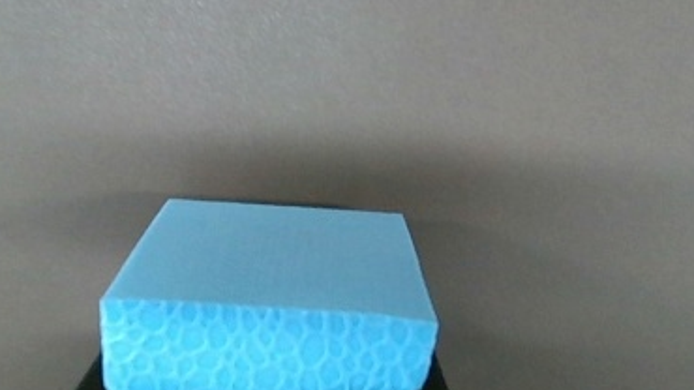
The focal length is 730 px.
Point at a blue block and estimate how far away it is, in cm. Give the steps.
Location: (269, 330)
Edges: (105, 368), (428, 368)
Size in the image = 428 - 105 = 323 px
Real size ~ 5.5 cm
Distance = focal length * real size / size in the image = 730 * 5.5 / 323 = 12.4 cm
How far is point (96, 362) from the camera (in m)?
0.14
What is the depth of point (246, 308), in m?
0.12
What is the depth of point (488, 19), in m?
0.20
